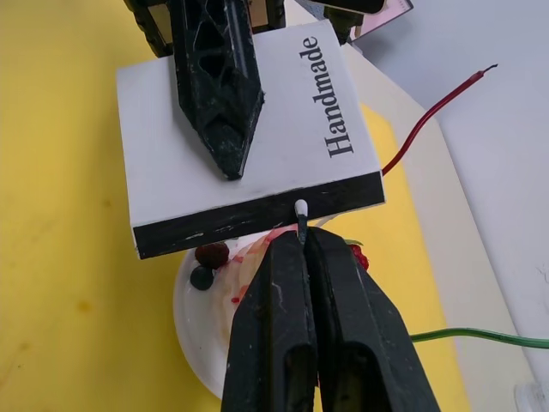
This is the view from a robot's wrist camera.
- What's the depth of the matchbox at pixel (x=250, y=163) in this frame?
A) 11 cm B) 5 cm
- A) 11 cm
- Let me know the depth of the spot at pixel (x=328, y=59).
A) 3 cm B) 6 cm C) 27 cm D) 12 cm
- D) 12 cm
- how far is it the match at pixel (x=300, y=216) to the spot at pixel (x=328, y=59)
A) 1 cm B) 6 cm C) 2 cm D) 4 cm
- B) 6 cm
